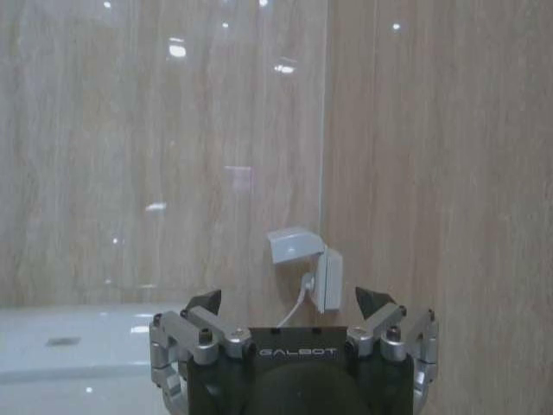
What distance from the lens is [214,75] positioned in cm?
71.4

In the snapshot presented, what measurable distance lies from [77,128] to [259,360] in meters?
0.736

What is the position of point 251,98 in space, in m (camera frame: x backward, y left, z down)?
(-0.730, 0.078, -0.223)

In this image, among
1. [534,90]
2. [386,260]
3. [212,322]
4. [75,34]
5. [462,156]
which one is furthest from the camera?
[75,34]

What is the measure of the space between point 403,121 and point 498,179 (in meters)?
0.175

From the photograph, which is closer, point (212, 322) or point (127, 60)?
point (212, 322)

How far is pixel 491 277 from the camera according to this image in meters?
0.294

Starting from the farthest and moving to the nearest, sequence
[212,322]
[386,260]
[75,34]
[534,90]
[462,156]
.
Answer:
[75,34] → [386,260] → [462,156] → [534,90] → [212,322]

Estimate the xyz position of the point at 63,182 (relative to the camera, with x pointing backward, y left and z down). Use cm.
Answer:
(-64.3, 50.9, -5.0)

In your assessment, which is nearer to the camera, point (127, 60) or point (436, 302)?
point (436, 302)

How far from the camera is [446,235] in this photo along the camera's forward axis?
1.153 feet

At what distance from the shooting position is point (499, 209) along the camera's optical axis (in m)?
0.287

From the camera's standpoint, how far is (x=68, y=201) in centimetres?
64.5

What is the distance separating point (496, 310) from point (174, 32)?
30.07 inches

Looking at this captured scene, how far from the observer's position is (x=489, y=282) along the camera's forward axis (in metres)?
0.294

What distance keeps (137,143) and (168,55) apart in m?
0.182

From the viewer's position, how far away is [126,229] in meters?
0.672

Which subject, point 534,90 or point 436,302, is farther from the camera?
point 436,302

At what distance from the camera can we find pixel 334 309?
64.3 centimetres

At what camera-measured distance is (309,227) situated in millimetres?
752

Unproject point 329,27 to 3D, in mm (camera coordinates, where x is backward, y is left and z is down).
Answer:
(-755, -133, -376)

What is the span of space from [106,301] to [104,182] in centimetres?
21.4

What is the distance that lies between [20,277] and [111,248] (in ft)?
0.638
